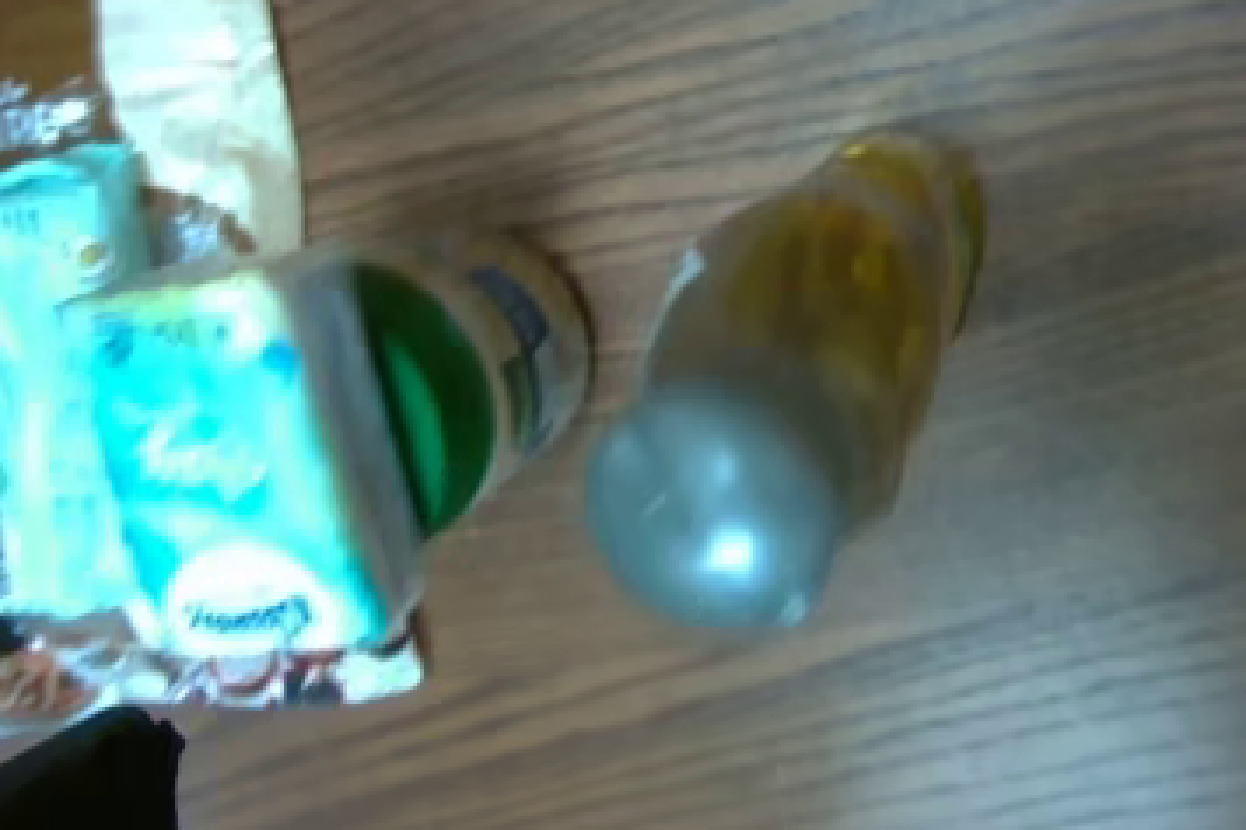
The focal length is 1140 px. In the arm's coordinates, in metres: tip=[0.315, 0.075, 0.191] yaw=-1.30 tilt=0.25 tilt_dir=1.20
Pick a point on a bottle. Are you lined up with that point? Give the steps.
Bottle: at (750, 453)
Going straight down, the gripper lands at: (834, 572)
Offset right in the picture ≈ -0.009 m
Offset up in the picture ≈ 0.015 m
Picture right, in the arm's axes = (cos(yaw), sin(yaw)) = (cos(-1.30), sin(-1.30)) = (0.267, -0.964)
Picture up, in the arm's axes = (-sin(yaw), cos(yaw)) = (0.964, 0.267)
Move = offset right × picture right + offset up × picture up = -0.009 × (0.267, -0.964) + 0.015 × (0.964, 0.267) = (0.012, 0.013) m
New position = tip + move = (0.315, 0.075) + (0.012, 0.013) = (0.327, 0.088) m
Length of the move = √(0.012² + 0.013²) = 0.018 m
Lined up (within 0.02 m)? 0.018 < 0.02, so yes
